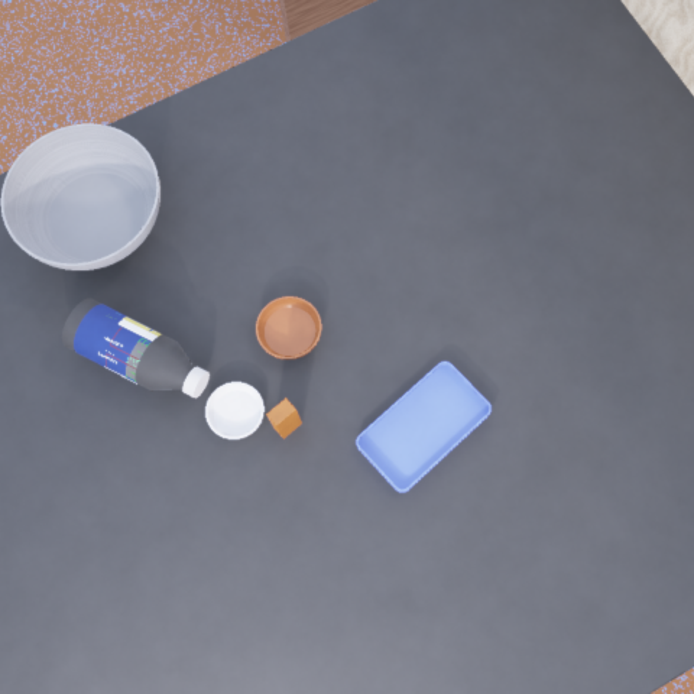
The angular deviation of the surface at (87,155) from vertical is 34 deg.
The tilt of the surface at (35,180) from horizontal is 61 deg.
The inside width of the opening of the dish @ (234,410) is 5.7 cm.
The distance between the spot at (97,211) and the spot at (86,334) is 17.2 cm.
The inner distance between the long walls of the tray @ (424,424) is 7.2 cm.
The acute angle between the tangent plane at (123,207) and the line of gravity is 90 deg.
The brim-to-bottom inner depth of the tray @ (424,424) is 1.0 cm.
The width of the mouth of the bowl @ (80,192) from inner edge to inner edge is 16.5 cm.
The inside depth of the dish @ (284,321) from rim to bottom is 1.4 cm.
